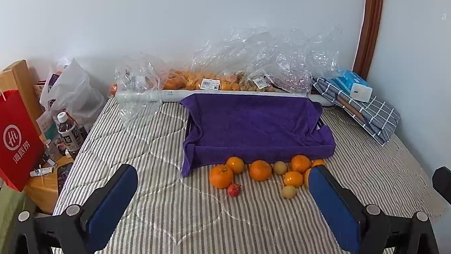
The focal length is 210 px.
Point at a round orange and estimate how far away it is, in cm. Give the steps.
Location: (259, 170)
Endpoints: (260, 160), (260, 181)
Size in pixels = 181 - 160 = 21 px
True size ≈ 3.9 cm
Depth = focal length * true size / size in pixels = 210 * 3.9 / 21 = 39.0 cm
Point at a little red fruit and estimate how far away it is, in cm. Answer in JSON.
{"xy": [233, 189], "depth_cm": 33.1}
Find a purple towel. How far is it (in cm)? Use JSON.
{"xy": [270, 129], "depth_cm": 48.8}
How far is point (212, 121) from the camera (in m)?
0.505
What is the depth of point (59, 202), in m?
0.267
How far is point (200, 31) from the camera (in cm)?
63.6
